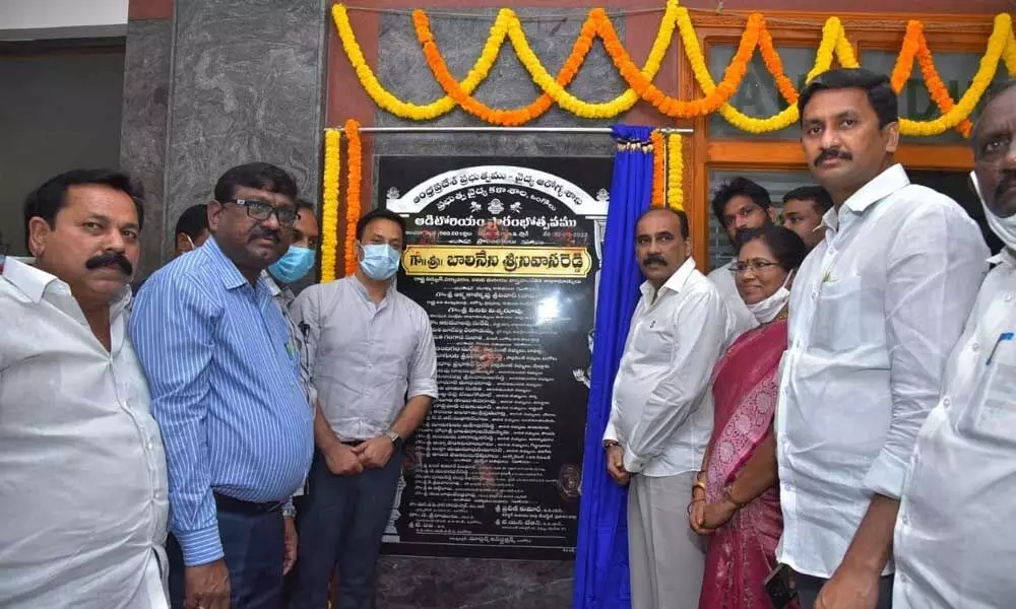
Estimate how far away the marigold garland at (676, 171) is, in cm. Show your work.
Edge pixels: (675, 132), (675, 208)
Actual span ≈ 39.1 cm
Span in the image = 208 − 132 = 76 px
Focal length ≈ 670 px
Depth = focal length × actual span ÷ span in the image = 670 × 39.1 ÷ 76 = 344.7 cm
